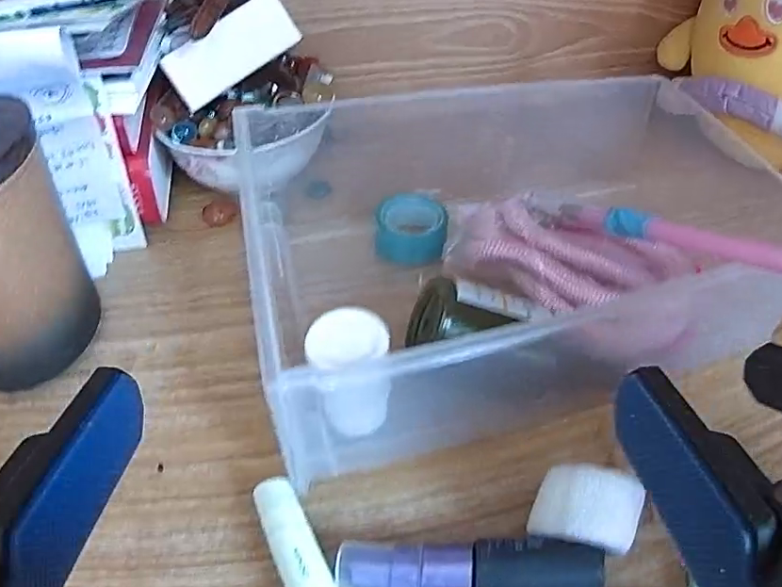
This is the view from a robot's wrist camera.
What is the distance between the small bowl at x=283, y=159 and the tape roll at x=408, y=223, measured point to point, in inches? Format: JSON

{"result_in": 2.9}

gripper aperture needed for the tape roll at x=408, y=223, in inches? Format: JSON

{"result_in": 1.4}

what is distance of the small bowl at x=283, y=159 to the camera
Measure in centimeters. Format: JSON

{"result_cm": 29.9}

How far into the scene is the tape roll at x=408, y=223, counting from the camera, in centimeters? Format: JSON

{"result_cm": 30.6}

